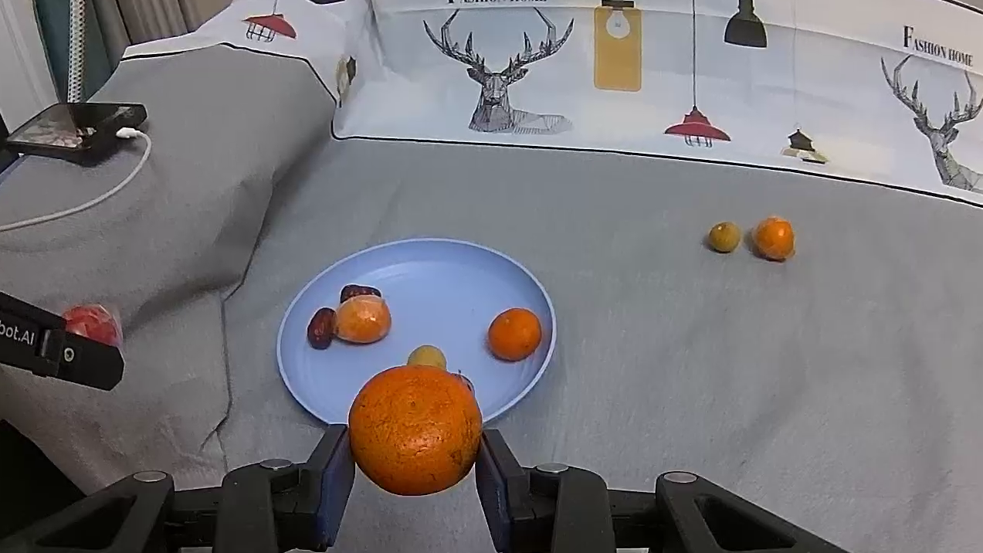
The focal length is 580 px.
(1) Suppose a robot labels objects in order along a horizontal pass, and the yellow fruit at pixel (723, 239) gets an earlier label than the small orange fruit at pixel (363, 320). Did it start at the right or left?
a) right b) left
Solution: a) right
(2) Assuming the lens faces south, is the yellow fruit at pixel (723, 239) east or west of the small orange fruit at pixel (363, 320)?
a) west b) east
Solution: a) west
